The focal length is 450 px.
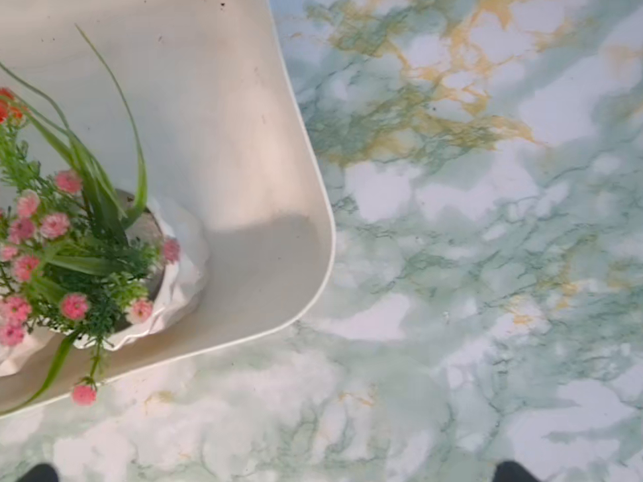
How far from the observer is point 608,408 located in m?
0.34

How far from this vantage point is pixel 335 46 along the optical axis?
332 millimetres

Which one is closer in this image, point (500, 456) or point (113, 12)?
point (113, 12)

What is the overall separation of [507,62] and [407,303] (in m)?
0.18

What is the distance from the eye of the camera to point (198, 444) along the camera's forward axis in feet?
1.01

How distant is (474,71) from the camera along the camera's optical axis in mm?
343

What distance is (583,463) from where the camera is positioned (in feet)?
1.11

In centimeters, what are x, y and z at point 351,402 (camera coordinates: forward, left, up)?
(32.1, -2.0, -10.6)

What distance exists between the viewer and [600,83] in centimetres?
35.4

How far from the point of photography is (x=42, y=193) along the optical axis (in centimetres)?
17.0

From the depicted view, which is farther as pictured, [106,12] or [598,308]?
[598,308]

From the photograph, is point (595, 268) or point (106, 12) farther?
point (595, 268)

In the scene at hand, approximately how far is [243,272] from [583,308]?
0.793 ft

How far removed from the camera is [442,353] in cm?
33.1

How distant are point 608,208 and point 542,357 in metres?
0.11

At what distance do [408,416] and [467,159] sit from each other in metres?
0.18

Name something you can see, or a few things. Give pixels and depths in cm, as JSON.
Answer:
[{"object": "box floor", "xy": [153, 19], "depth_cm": 31.4}]

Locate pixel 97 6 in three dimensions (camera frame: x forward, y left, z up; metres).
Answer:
(0.303, 0.164, 0.160)
